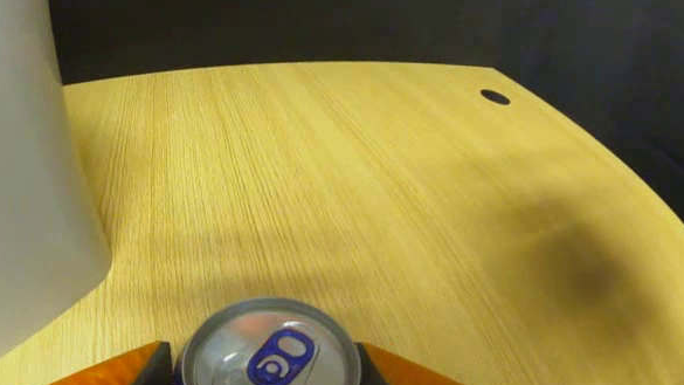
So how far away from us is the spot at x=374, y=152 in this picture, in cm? Roughly 38.0 centimetres from the viewpoint.
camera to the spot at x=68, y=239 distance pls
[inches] 6.9 inches.
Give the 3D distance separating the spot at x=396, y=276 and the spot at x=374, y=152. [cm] 16.4 centimetres
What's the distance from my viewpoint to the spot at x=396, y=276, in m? The depth is 0.262 metres.
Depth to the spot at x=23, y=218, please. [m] Estimated at 0.143 metres.
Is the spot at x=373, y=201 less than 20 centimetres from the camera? No
